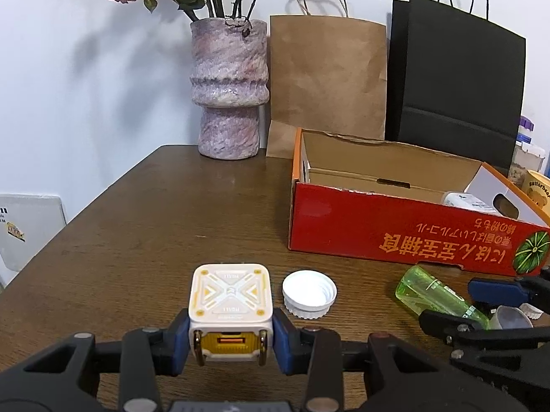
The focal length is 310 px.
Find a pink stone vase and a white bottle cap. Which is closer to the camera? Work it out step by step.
Pink stone vase: at (230, 86), depth ≈ 44.5 cm
White bottle cap: at (310, 294), depth ≈ 22.3 cm
Comparison: 22.3 < 44.5
Closer to the camera: white bottle cap
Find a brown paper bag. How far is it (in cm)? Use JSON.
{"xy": [330, 73], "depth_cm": 45.5}
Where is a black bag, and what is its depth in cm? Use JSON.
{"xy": [460, 77], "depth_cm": 36.0}
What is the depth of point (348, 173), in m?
0.465
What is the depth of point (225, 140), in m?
0.506
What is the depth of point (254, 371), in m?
0.188
